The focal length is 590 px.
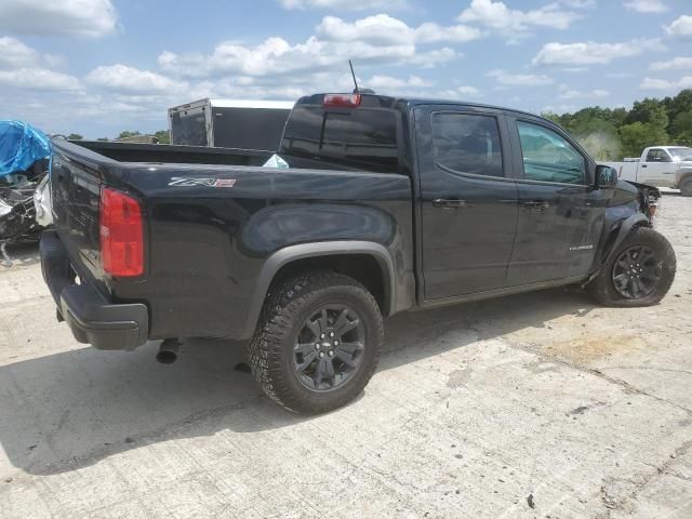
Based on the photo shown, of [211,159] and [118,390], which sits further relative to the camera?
[211,159]

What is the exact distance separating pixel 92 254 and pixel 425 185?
6.66 feet

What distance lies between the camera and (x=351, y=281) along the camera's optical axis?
3.56 m

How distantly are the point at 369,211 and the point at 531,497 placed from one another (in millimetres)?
1764

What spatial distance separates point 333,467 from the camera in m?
3.05

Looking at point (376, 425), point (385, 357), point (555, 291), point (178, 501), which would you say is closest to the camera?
point (178, 501)

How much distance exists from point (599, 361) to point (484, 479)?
1.90 metres

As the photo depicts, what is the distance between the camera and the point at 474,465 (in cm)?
306

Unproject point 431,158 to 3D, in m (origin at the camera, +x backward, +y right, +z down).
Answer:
(-3.90, 0.57, -0.67)

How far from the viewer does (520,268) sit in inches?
180

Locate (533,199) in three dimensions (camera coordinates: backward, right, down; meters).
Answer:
(-4.49, 1.42, -0.46)

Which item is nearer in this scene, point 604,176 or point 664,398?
point 664,398

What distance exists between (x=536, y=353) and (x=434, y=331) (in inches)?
34.0

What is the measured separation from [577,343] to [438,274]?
1553 millimetres

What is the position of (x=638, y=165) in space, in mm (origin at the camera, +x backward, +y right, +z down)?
(-19125, 9455, -3024)

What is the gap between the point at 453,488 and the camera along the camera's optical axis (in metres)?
2.87

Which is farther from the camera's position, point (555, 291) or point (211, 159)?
point (555, 291)

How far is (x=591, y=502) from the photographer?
276cm

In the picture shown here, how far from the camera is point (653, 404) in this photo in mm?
3701

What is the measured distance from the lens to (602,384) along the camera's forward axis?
3.99m

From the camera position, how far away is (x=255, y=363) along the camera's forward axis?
3355 millimetres

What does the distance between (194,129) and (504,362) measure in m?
10.0

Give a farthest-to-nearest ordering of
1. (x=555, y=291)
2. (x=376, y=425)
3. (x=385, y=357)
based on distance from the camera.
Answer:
(x=555, y=291), (x=385, y=357), (x=376, y=425)
